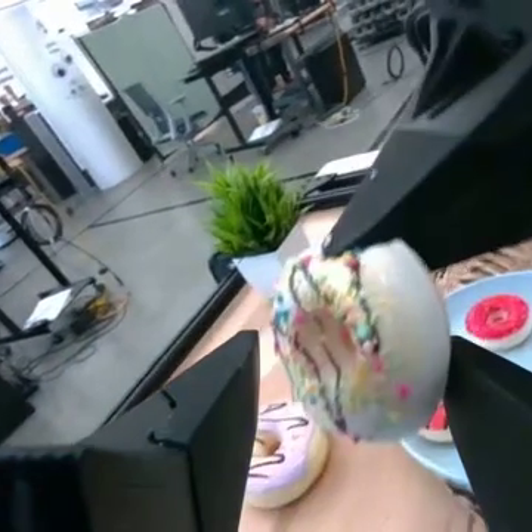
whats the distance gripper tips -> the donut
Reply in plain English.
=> Approximately 0.016 m.
